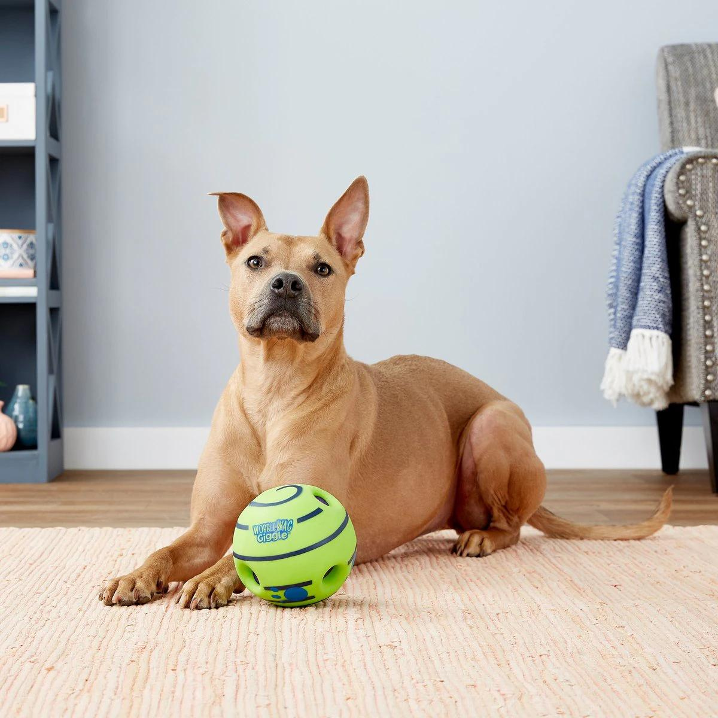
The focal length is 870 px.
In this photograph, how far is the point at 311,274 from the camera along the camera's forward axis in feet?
6.66

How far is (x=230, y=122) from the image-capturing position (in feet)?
13.3

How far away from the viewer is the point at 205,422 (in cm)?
405

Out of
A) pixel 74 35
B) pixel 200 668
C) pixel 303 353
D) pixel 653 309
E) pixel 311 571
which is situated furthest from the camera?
pixel 74 35

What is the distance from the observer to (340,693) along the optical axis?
1.28 metres

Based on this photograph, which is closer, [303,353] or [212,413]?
[303,353]

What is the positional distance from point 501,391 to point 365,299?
76 centimetres

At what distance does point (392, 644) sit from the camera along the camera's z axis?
4.94ft

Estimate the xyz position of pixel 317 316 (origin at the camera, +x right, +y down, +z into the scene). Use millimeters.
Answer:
(-95, -96, 1983)

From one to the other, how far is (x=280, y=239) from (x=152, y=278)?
2.12m

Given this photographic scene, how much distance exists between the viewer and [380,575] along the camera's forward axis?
2.06 meters

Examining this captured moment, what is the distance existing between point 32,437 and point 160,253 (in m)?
1.00

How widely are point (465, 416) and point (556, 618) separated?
873 millimetres

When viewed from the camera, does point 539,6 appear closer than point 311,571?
No

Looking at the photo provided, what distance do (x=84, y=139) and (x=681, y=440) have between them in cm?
304

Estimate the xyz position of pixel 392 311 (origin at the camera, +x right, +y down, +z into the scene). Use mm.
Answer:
(155, -222, 4074)

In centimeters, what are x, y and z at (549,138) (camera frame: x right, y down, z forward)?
(89, -103, 409)

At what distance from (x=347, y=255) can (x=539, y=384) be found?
2.09 metres

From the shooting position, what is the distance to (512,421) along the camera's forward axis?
2.41 m

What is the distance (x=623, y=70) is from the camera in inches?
161

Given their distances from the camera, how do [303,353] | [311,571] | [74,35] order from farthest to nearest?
[74,35] → [303,353] → [311,571]

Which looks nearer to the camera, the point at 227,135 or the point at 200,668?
the point at 200,668

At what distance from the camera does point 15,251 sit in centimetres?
365
